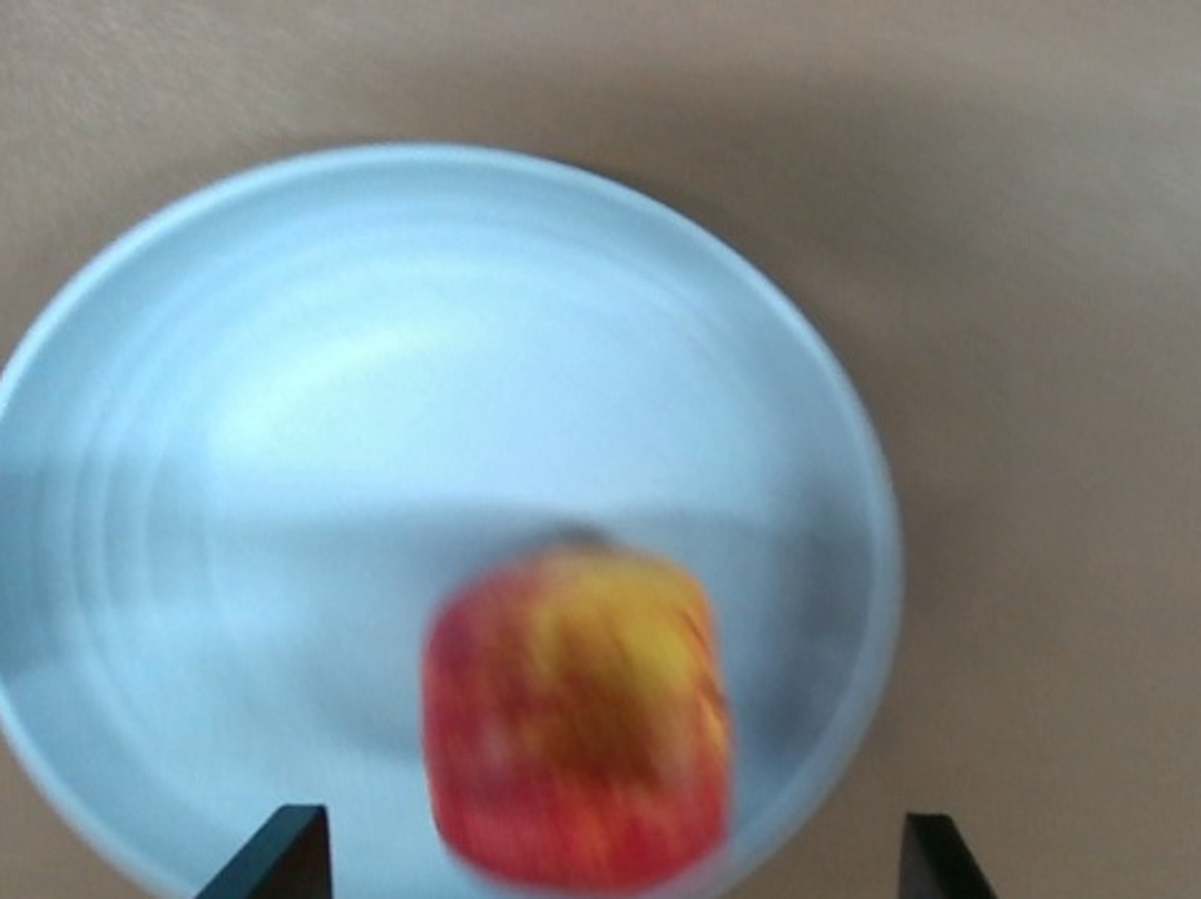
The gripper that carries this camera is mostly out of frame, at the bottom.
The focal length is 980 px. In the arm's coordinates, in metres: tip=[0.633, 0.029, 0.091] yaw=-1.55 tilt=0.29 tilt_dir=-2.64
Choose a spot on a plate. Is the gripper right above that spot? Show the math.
Plate: pixel (365, 372)
Where the gripper would land: (595, 688)
Error right in the picture ≈ -0.047 m
Error up in the picture ≈ 0.070 m
Picture right, in the arm's axes = (cos(yaw), sin(yaw)) = (cos(-1.55), sin(-1.55)) = (0.021, -1.000)
Picture up, in the arm's axes = (-sin(yaw), cos(yaw)) = (1.000, 0.021)
Move = error right × picture right + error up × picture up = -0.047 × (0.021, -1.000) + 0.070 × (1.000, 0.021) = (0.069, 0.048) m
Target = tip + move = (0.633, 0.029) + (0.069, 0.048) = (0.702, 0.077) m
Distance to move = √(0.069² + 0.048²) = 0.084 m
Lined up (within 0.02 m)? 0.084 ≥ 0.02, so no
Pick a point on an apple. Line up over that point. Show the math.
Apple: pixel (579, 729)
Where the gripper would land: (595, 688)
Error right in the picture ≈ -0.004 m
Error up in the picture ≈ -0.008 m
Picture right, in the arm's axes = (cos(yaw), sin(yaw)) = (cos(-1.55), sin(-1.55)) = (0.021, -1.000)
Picture up, in the arm's axes = (-sin(yaw), cos(yaw)) = (1.000, 0.021)
Move = error right × picture right + error up × picture up = -0.004 × (0.021, -1.000) + (-0.008) × (1.000, 0.021) = (-0.008, 0.004) m
Target = tip + move = (0.633, 0.029) + (-0.008, 0.004) = (0.625, 0.033) m
Distance to move = √((-0.008)² + 0.004²) = 0.009 m
Lined up before the move (within 0.02 m)? 0.009 < 0.02, so yes
